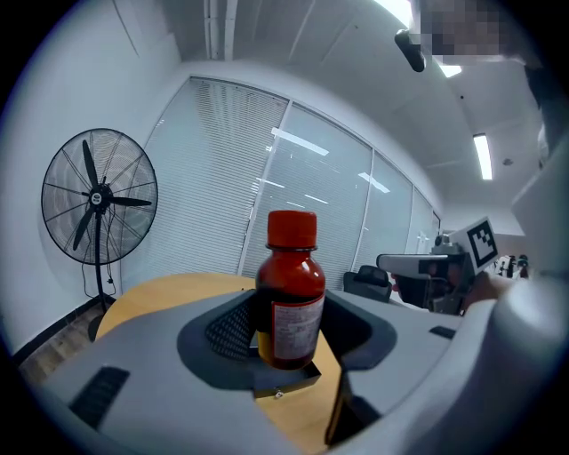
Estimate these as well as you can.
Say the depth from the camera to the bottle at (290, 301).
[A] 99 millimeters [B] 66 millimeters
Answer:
[B]
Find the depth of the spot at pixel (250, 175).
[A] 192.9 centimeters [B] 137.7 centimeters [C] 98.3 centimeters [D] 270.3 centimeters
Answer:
[C]
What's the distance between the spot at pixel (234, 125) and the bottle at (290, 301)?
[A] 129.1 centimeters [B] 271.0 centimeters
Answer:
[A]
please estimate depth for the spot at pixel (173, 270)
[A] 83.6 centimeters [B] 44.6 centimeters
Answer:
[A]
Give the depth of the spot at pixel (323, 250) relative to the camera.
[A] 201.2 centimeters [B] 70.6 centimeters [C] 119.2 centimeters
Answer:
[C]
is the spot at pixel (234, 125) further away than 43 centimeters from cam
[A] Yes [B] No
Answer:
[A]
